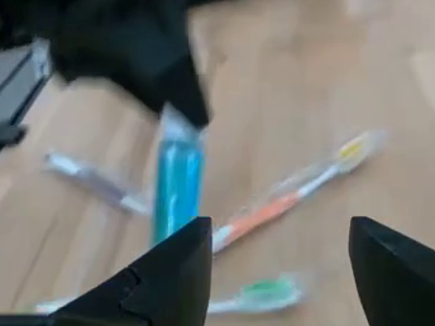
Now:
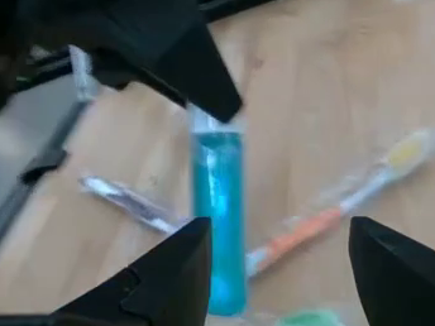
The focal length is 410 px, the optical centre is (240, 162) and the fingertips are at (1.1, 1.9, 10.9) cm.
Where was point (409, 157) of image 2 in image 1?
[354, 155]
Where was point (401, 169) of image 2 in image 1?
[348, 165]
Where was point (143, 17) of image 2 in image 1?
[143, 36]
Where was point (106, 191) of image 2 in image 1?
[72, 169]
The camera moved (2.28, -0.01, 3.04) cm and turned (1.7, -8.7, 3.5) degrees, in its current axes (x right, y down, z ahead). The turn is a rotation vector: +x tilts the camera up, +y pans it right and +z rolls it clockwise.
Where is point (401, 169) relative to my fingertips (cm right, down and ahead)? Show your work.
Same point in image 1: (348, 165)
Lens distortion: small
Corrected for the turn = (348, 165) rotated by (-1.7, 8.7, -3.5) degrees = (418, 169)
Parallax in x = 418 - 401 = 17 px
Pixels from centre = 418 - 240 = 178 px
Depth = (focal length × move right - pixels from centre × move ahead) / parallax = (410 × 2.28 - 178 × 3.04) / 17 = (934.8 - 541.12) / 17 = 393.68 / 17 = 23.2 cm
Right of the camera = (x - centre x) × depth / focal length = (401 - 240) × 23.2 / 410 = 9.1 cm
Down from the camera = (y - centre y) × depth / focal length = (169 - 162) × 23.2 / 410 = 0.4 cm
From the fingertips = (right, down, depth) - fingertips = (9.1, 0.4, 23.2) - (1.1, 1.9, 10.9) = (8.0, -1.5, 12.3) cm
Would closing now pinch that exact spot? no
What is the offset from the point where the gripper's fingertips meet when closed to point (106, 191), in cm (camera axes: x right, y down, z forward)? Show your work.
Same point in image 1: (72, 169)
Lens distortion: small
Corrected for the turn = (72, 169) rotated by (-1.7, 8.7, -3.5) degrees = (142, 188)
Parallax in x = 142 - 106 = 36 px
Pixels from centre = 142 - 240 = -98 px
Depth = (focal length × move right - pixels from centre × move ahead) / parallax = (410 × 2.28 - (-98) × 3.04) / 36 = (934.8 - (-297.92)) / 36 = 1232.72 / 36 = 34.2 cm
Right of the camera = (x - centre x) × depth / focal length = (106 - 240) × 34.2 / 410 = -11.2 cm
Down from the camera = (y - centre y) × depth / focal length = (191 - 162) × 34.2 / 410 = 2.4 cm
From the fingertips = (right, down, depth) - fingertips = (-11.2, 2.4, 34.2) - (1.1, 1.9, 10.9) = (-12.3, 0.5, 23.3) cm
Would closing now pinch that exact spot? no
